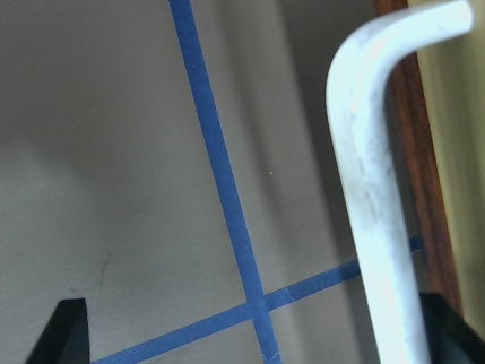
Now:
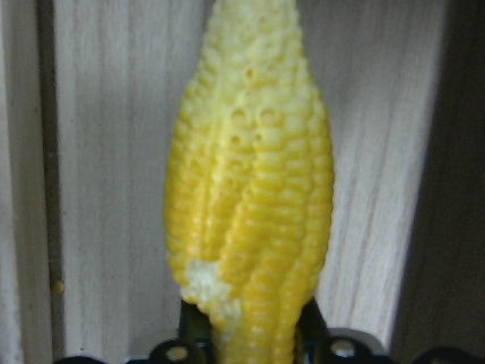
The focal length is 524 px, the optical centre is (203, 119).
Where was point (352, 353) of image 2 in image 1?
on the gripper
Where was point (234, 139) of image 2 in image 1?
out of view
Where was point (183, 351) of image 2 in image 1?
on the gripper
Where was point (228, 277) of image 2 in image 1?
out of view
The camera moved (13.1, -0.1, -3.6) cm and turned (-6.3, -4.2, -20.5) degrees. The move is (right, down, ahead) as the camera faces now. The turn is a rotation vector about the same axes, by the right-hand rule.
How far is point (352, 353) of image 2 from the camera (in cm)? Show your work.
Same point in image 1: it moves with the camera, so can't triangulate
Estimated depth ≈ 11.1 cm
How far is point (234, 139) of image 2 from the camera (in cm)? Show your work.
Same point in image 1: out of view, so can't triangulate
Estimated depth ≈ 11.5 cm
